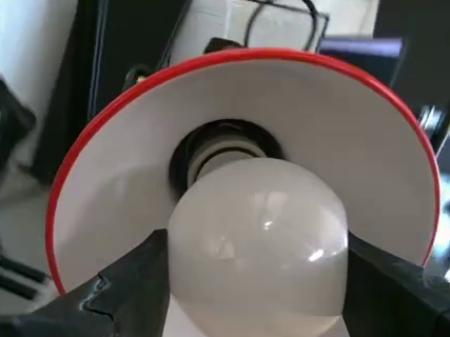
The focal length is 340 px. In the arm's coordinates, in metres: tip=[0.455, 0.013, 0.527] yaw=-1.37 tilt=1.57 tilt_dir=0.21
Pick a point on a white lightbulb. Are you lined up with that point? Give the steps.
White lightbulb: at (256, 260)
Where the gripper would land if lowered straight down: (254, 244)
Offset right in the image ≈ -0.002 m
Offset up in the image ≈ -0.018 m
Image right, in the arm's axes = (cos(yaw), sin(yaw)) = (cos(-1.37), sin(-1.37)) = (0.199, -0.980)
Image up, in the arm's axes = (-sin(yaw), cos(yaw)) = (0.980, 0.199)
Move = offset right · image right + offset up · image up = -0.002 · (0.199, -0.980) + (-0.018) · (0.980, 0.199) = (-0.018, -0.002) m
Goal = tip + move = (0.455, 0.013) + (-0.018, -0.002) = (0.437, 0.011) m
Distance to move = √((-0.018)² + (-0.002)²) = 0.018 m
Lined up (within 0.02 m)? 0.018 < 0.02, so yes
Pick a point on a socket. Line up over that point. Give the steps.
Socket: at (218, 142)
Where the gripper would land if lowered straight down: (254, 244)
Offset right in the image ≈ -0.018 m
Offset up in the image ≈ 0.034 m
Image right, in the arm's axes = (cos(yaw), sin(yaw)) = (cos(-1.37), sin(-1.37)) = (0.199, -0.980)
Image up, in the arm's axes = (-sin(yaw), cos(yaw)) = (0.980, 0.199)
Move = offset right · image right + offset up · image up = -0.018 · (0.199, -0.980) + 0.034 · (0.980, 0.199) = (0.030, 0.024) m
Goal = tip + move = (0.455, 0.013) + (0.030, 0.024) = (0.485, 0.037) m
Distance to move = √(0.030² + 0.024²) = 0.038 m
Lined up to begin with (within 0.02 m)? 0.038 ≥ 0.02, so no
